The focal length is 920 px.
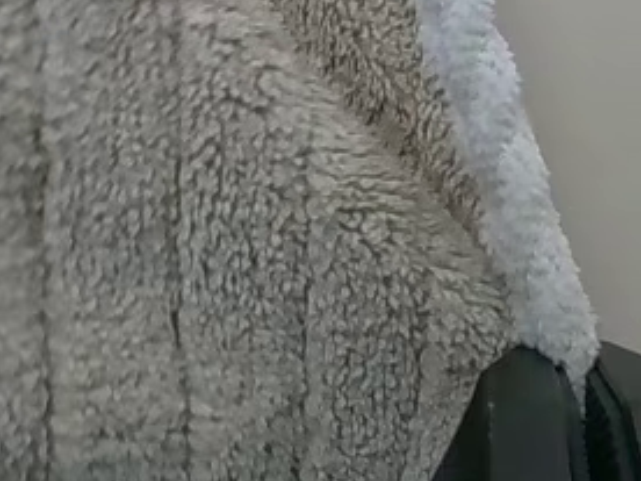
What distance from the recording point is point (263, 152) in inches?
3.82

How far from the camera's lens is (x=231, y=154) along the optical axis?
97 mm

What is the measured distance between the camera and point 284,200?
0.097 metres

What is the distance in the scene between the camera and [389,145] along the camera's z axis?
98mm

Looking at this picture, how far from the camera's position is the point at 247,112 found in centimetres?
9.7

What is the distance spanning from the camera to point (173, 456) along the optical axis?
93 millimetres

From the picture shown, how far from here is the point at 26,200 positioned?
0.311 ft

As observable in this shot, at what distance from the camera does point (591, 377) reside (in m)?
0.080

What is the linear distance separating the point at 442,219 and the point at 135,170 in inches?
1.23

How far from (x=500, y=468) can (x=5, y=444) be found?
0.049 m

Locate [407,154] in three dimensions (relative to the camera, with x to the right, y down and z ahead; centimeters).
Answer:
(0.9, -0.9, 9.7)

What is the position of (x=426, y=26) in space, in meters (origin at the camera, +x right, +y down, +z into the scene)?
(0.011, -0.022, 0.097)

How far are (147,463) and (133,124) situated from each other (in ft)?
0.110

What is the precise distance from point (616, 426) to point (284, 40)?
0.054 metres

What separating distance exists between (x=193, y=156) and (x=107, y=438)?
0.029 meters

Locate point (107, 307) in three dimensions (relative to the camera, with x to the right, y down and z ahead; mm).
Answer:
(-21, 7, 96)

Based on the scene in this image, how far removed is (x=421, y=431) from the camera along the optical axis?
0.092 m
